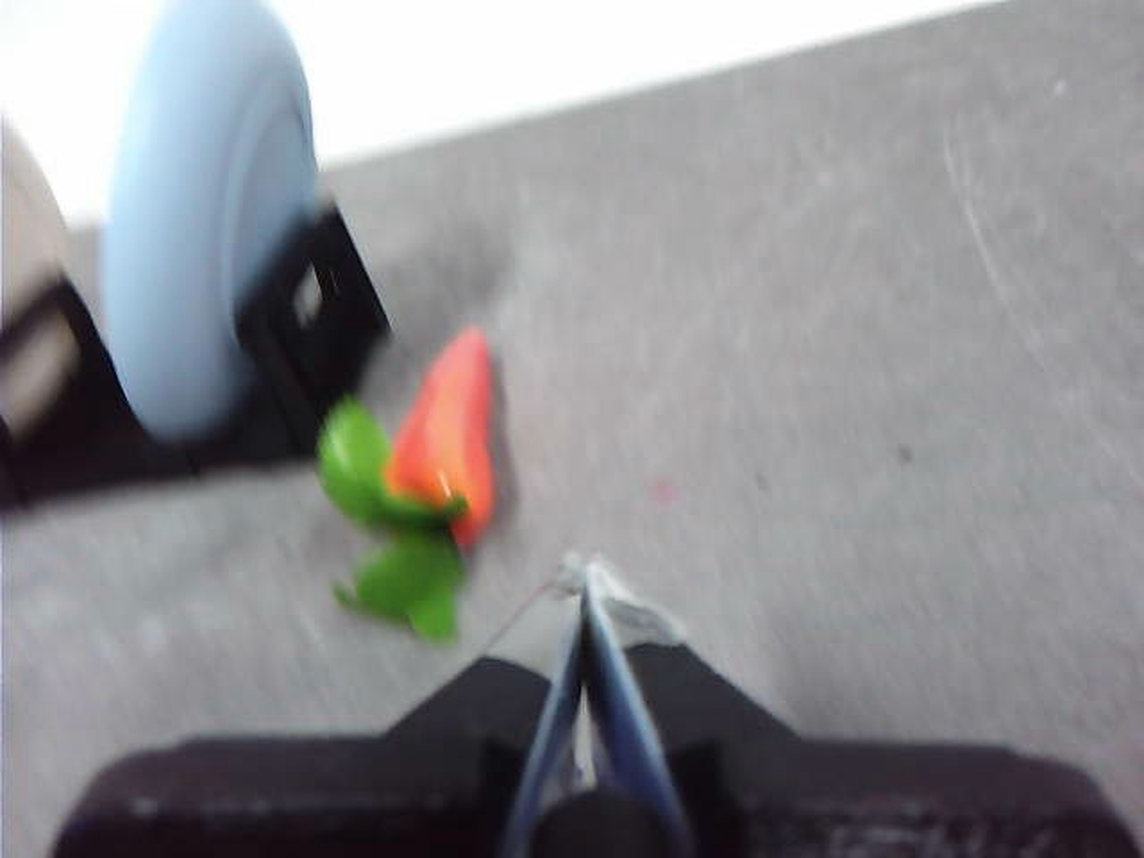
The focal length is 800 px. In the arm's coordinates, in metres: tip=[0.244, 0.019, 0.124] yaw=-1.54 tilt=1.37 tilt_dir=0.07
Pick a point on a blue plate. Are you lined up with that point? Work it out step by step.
Blue plate: pixel (201, 243)
Going straight down, the gripper lands: below the image
Gap right in the image ≈ -0.139 m
Gap up in the image ≈ 0.186 m
Image right, in the arm's axes = (cos(yaw), sin(yaw)) = (cos(-1.54), sin(-1.54)) = (0.031, -1.000)
Image up, in the arm's axes = (-sin(yaw), cos(yaw)) = (1.000, 0.031)
Move = gap right * image right + gap up * image up = -0.139 * (0.031, -1.000) + 0.186 * (1.000, 0.031) = (0.182, 0.145) m
New position = tip + move = (0.244, 0.019) + (0.182, 0.145) = (0.426, 0.164) m
Distance to move = sqrt(0.182^2 + 0.145^2) = 0.233 m
Lined up (within 0.02 m)? 0.233 >= 0.02, so no
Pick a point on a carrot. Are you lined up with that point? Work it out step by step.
Carrot: pixel (449, 438)
Going straight down, the gripper lands: below the image
Gap right in the image ≈ -0.070 m
Gap up in the image ≈ 0.167 m
Image right, in the arm's axes = (cos(yaw), sin(yaw)) = (cos(-1.54), sin(-1.54)) = (0.031, -1.000)
Image up, in the arm's axes = (-sin(yaw), cos(yaw)) = (1.000, 0.031)
Move = gap right * image right + gap up * image up = -0.070 * (0.031, -1.000) + 0.167 * (1.000, 0.031) = (0.165, 0.075) m
New position = tip + move = (0.244, 0.019) + (0.165, 0.075) = (0.409, 0.094) m
Distance to move = sqrt(0.165^2 + 0.075^2) = 0.181 m
Lined up (within 0.02 m)? 0.181 >= 0.02, so no
